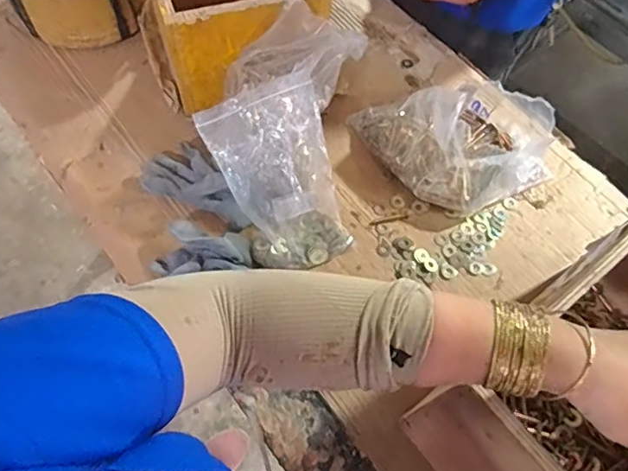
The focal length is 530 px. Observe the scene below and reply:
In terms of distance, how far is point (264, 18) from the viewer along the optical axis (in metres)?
0.67

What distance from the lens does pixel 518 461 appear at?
39.1 cm

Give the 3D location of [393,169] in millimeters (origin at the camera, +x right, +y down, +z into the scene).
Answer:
(109, -90, 732)

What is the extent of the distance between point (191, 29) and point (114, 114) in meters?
0.22

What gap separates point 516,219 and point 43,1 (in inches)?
28.90

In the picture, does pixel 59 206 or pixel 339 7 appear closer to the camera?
pixel 339 7

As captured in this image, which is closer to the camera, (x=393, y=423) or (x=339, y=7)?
(x=393, y=423)

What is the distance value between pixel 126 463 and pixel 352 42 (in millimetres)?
614

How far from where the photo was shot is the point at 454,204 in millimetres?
724

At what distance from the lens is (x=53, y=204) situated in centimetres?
165.4

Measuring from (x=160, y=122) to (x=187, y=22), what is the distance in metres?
0.17

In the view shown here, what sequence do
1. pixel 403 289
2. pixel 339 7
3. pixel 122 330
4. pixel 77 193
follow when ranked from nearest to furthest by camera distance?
1. pixel 122 330
2. pixel 403 289
3. pixel 77 193
4. pixel 339 7

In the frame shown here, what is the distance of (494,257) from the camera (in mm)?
714

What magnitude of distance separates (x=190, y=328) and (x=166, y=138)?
51.0 cm

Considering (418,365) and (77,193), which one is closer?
(418,365)

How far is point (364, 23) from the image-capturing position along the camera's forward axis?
2.929ft

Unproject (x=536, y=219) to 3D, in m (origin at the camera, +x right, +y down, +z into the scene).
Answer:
(0.307, -0.022, 0.739)

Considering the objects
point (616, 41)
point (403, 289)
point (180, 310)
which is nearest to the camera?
point (180, 310)

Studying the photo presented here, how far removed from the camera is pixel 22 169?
1714mm

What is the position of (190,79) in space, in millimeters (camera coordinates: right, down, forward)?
(-166, -209, 712)

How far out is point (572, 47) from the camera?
2.03 metres

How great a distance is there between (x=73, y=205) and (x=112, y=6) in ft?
1.03

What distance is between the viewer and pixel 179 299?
0.977ft
